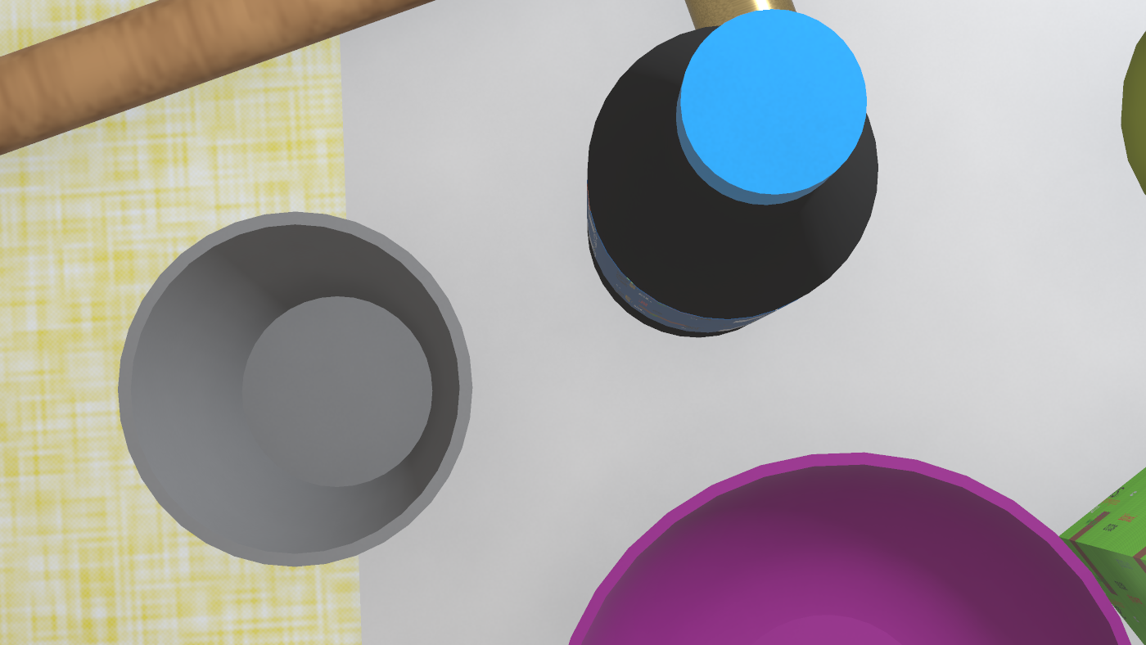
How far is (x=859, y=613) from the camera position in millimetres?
552

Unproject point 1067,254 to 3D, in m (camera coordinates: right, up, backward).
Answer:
(0.135, 0.018, -0.560)

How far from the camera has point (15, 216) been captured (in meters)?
0.56

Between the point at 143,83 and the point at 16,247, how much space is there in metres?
0.06

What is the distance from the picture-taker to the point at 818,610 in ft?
1.81

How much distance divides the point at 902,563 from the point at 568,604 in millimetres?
90

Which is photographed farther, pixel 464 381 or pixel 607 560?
pixel 607 560

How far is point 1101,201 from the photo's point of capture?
561mm

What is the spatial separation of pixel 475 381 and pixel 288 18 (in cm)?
10.9

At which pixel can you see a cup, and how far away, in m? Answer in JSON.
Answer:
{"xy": [295, 389], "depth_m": 0.556}

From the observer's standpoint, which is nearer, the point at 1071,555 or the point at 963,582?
the point at 1071,555

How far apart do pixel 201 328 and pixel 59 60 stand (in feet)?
0.28

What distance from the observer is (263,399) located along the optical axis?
0.56 m

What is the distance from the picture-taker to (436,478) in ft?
1.56

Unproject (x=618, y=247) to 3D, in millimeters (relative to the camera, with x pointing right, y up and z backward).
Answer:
(9, 15, -420)

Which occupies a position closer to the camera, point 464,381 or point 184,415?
point 464,381

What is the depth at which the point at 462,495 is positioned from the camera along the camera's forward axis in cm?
55.9

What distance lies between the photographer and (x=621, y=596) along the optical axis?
20.43 inches
